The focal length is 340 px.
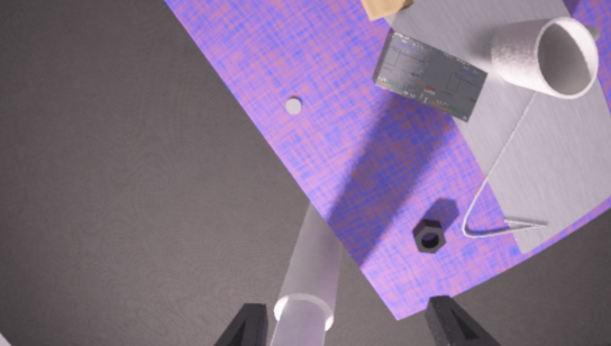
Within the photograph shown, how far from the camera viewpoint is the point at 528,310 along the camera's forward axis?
3.983 ft

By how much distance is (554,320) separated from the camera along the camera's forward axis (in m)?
1.213

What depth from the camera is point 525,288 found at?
117.7 centimetres

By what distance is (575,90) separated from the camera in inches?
9.31

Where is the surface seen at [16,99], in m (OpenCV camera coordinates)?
(-1.457, -0.411, 1.244)

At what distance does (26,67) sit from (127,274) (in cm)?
116.0

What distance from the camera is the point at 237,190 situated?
1.221m

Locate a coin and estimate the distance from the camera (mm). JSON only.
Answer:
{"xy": [293, 106], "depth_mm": 385}

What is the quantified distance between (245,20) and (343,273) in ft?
3.621

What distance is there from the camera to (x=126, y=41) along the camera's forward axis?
42.41 inches

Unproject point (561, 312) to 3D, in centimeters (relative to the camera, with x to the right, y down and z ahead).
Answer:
(123.4, 64.3, 119.2)

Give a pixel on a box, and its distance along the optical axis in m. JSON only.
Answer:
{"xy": [429, 75], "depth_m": 0.273}

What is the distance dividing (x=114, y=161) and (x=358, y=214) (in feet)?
4.000

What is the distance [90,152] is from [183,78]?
1.931ft

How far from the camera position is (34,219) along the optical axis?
1504mm

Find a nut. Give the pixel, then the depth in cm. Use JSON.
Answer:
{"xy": [431, 243], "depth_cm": 41.0}

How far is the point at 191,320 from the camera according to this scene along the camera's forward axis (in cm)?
153.0

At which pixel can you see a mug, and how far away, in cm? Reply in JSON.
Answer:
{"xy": [556, 55], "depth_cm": 28.2}
